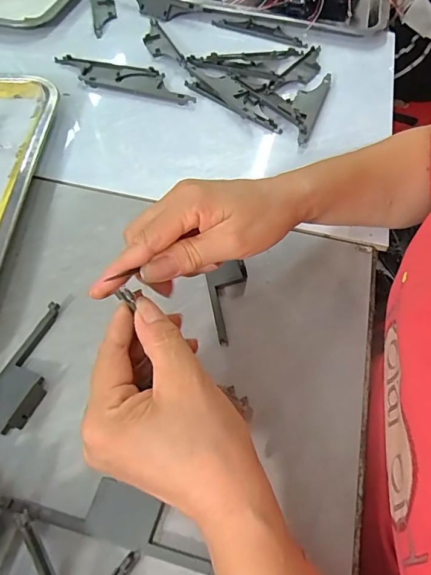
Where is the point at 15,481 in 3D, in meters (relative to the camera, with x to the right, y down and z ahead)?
(-0.121, 0.117, 0.295)

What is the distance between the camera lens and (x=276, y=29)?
56.3cm

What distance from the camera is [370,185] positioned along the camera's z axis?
31.9 centimetres

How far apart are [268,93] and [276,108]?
0.033 metres

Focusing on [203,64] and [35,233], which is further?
[203,64]

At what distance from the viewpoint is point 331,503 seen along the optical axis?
0.275m

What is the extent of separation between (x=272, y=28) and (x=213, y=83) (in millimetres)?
166

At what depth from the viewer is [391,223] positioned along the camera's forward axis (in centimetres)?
36.5

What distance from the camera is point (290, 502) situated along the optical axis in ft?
0.900

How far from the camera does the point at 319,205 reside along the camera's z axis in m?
0.297

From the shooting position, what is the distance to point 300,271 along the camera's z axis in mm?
367

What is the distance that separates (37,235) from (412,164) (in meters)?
0.327

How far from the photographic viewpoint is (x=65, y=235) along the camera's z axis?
39.0 centimetres

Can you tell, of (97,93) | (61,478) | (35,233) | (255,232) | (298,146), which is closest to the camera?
(255,232)

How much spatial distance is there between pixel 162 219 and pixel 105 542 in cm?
19.1

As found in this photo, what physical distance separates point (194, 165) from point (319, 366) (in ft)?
0.777

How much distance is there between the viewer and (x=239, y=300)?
35.4 centimetres

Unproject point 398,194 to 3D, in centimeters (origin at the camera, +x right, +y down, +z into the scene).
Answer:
(15.4, -7.8, 33.7)

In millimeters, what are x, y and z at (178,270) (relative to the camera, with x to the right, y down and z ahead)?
(-22, -12, 271)

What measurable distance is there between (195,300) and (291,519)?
0.165m

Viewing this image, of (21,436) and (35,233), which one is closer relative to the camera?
(21,436)

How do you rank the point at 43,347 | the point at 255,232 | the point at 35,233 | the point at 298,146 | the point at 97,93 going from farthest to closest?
the point at 97,93
the point at 298,146
the point at 35,233
the point at 43,347
the point at 255,232

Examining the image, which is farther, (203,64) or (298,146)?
(203,64)
